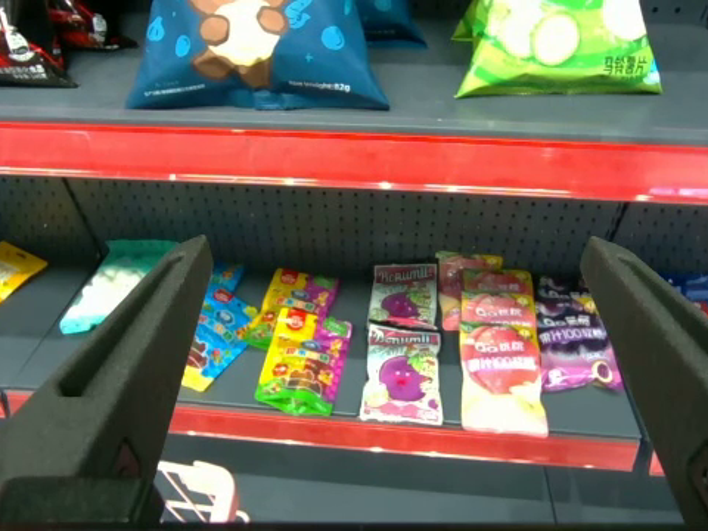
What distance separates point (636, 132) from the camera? About 0.355 m.
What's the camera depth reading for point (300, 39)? It's about 0.357 m away.
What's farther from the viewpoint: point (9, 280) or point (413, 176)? I think point (9, 280).
